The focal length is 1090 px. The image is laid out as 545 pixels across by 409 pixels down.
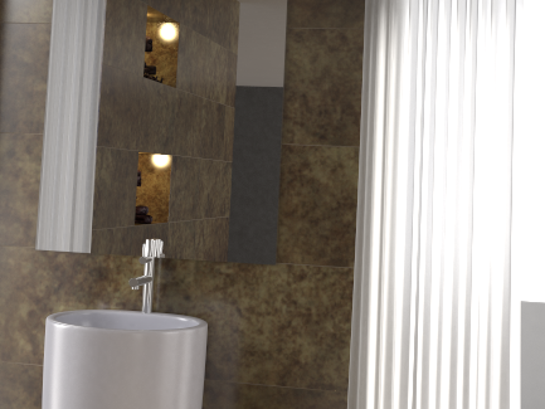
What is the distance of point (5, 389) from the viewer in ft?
11.4

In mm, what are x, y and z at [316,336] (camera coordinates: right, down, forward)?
(129, 382, 3306)

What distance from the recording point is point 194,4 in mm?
3353

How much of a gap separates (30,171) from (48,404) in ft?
2.55

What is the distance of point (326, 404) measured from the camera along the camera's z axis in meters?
3.30

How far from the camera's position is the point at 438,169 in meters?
3.23

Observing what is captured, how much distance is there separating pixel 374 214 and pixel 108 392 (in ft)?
3.00

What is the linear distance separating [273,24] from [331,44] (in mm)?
190

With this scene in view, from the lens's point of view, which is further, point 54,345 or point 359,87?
point 359,87

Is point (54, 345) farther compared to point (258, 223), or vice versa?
point (258, 223)

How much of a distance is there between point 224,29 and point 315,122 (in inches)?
16.0

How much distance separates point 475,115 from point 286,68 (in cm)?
58

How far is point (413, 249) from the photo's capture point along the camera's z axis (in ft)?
10.6

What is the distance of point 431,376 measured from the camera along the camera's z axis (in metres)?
3.24

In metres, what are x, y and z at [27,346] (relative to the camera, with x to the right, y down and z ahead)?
(-0.77, 0.44, 3.47)

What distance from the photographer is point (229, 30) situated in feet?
10.9

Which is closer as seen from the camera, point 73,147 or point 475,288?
point 475,288

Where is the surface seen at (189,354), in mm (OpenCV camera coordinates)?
(-228, 402, 3061)

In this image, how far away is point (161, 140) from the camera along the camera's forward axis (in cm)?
338

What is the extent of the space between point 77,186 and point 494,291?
4.27 ft

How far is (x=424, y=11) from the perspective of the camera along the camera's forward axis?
319 centimetres
